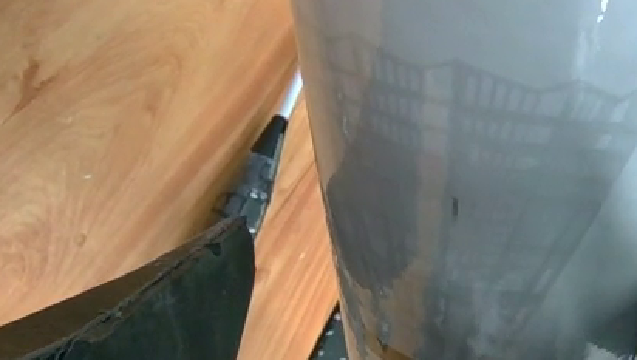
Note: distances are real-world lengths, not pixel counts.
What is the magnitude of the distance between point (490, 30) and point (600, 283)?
44 millimetres

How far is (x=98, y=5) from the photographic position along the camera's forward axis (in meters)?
0.32

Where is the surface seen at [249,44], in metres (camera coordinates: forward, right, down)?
(0.379, -0.036, -0.075)

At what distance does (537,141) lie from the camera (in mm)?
72

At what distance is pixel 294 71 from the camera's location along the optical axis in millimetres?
400

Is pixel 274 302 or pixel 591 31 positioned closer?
pixel 591 31

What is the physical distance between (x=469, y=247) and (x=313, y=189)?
32.2 centimetres

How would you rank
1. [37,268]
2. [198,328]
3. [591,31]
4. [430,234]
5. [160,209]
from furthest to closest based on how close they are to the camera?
1. [160,209]
2. [37,268]
3. [198,328]
4. [430,234]
5. [591,31]

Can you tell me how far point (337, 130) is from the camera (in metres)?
0.09

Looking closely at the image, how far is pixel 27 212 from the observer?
0.30 meters

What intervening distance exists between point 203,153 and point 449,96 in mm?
292

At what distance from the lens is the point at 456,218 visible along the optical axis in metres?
0.08

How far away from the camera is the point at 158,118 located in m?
0.34

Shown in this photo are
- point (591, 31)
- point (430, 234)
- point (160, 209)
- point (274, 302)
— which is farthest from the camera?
point (274, 302)

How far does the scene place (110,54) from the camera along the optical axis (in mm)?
326

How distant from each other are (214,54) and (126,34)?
0.05 m

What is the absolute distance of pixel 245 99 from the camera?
375mm

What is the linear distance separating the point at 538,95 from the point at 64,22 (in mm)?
283

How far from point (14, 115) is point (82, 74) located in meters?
0.03

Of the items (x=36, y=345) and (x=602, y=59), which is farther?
(x=36, y=345)

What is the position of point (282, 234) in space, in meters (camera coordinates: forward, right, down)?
(0.388, -0.019, 0.030)

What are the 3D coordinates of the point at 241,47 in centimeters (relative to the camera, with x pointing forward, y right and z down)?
(37.6, -4.0, -7.3)
